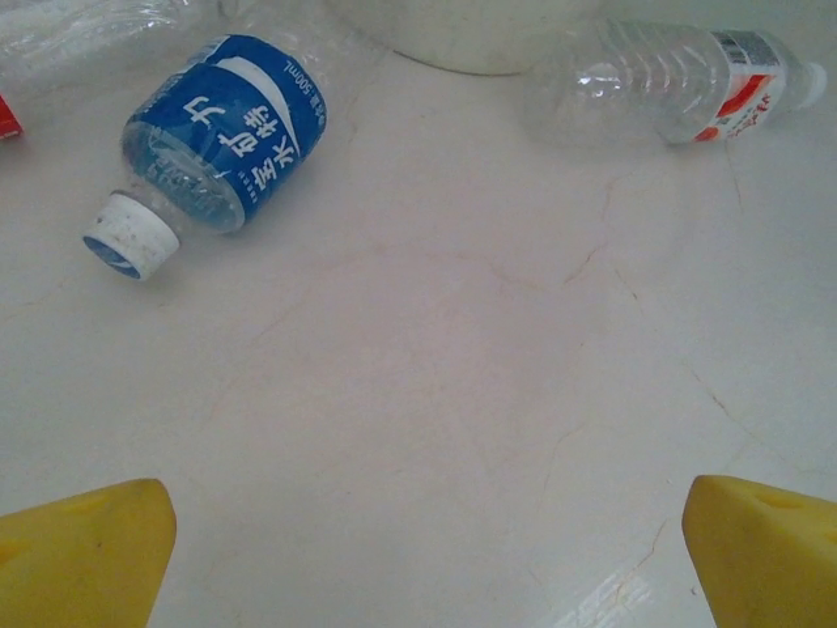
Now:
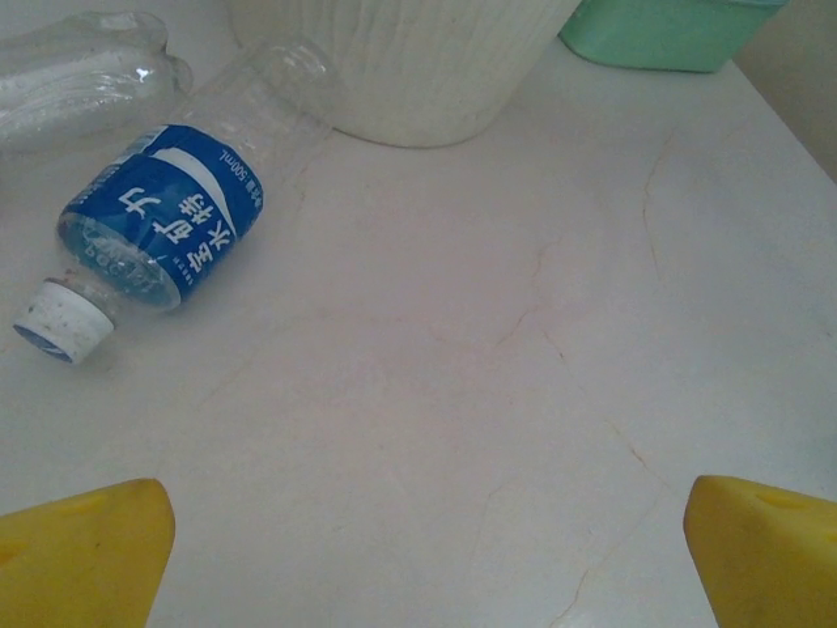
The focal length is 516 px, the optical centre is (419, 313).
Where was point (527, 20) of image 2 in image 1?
out of view
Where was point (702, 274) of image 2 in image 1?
[793, 213]
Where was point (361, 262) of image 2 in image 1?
[425, 192]
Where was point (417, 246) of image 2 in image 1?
[484, 177]
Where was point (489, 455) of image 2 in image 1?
[559, 394]
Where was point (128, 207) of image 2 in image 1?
[193, 116]
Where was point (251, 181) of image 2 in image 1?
[315, 96]
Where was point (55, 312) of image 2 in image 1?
[123, 224]
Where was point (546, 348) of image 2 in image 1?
[619, 286]
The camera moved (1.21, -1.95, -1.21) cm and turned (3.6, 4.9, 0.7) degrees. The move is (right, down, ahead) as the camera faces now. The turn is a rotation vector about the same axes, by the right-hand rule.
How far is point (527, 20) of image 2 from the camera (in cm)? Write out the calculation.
In image 1: out of view, so can't triangulate
Depth: about 27.8 cm
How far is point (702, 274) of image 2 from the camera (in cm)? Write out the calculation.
In image 1: (793, 213)
Lens distortion: small
Without the rotation = (793, 213) rotated by (-3.6, -4.9, -0.7) degrees = (725, 247)
Parallax in y = 247 - 274 = -27 px
Pixels from centre = 247 - 313 = -66 px
Depth = (focal length * move down - pixels from centre * move ahead) / parallax = (516 * (-1.95) - (-66) * (-1.21)) / (-27) = (-1006.2 - 79.86) / (-27) = -1086.06 / (-27) = 40.2 cm
